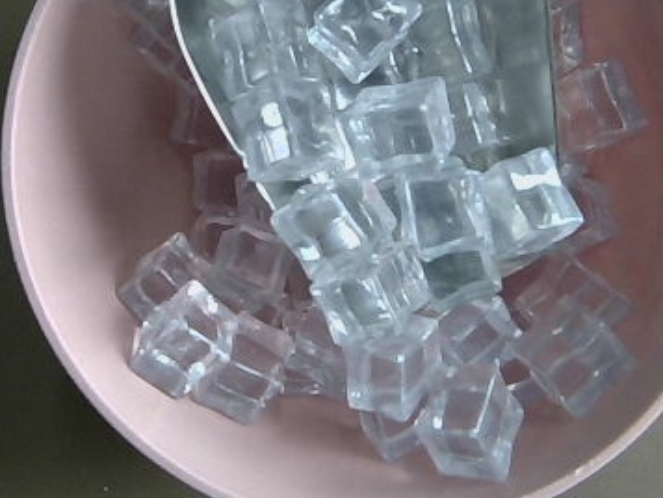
Input: How far does the camera sit from the spot at pixel column 582, row 155 in mm? Return JSON.
Output: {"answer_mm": 286}
Input: Can you measure the spot at pixel column 64, row 25 to the spot at pixel column 513, row 158 in mm? Return JSON.
Output: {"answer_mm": 130}
Input: The spot at pixel column 416, row 489 is how far from the camera in mm? Return JSON.
Output: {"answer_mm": 247}
